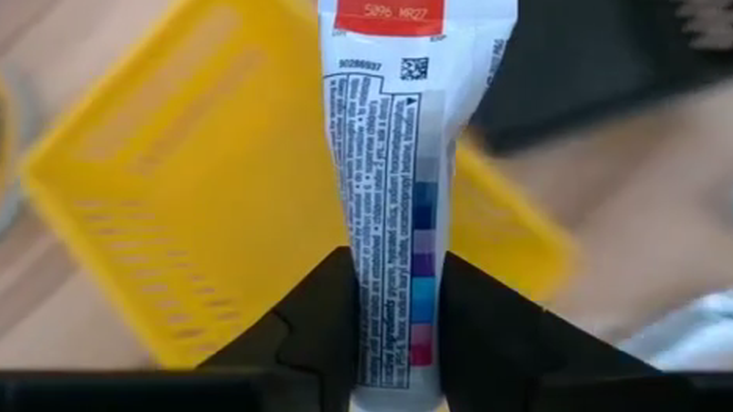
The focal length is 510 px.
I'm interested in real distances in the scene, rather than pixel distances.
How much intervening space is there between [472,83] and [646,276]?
0.15 m

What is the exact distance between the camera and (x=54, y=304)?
0.22m

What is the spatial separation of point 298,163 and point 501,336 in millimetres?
151

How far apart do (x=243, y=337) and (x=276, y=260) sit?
0.14 meters

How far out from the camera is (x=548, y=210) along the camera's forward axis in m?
0.20

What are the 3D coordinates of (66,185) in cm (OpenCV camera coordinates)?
(-10.5, -0.7, 17.3)

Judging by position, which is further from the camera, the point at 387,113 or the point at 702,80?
the point at 702,80

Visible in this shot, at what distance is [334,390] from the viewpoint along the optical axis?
0.07 m

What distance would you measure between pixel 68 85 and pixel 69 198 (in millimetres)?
89

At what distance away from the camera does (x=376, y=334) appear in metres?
0.09

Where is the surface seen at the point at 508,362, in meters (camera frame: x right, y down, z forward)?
(0.018, 0.020, 0.065)

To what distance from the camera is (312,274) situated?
92 millimetres

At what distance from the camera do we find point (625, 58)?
201mm

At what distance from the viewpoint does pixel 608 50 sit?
0.663 feet

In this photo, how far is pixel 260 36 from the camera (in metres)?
0.20

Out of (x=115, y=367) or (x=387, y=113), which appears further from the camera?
(x=115, y=367)

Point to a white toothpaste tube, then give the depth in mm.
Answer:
(398, 168), 81 mm

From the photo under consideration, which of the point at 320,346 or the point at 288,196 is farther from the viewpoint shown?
the point at 288,196
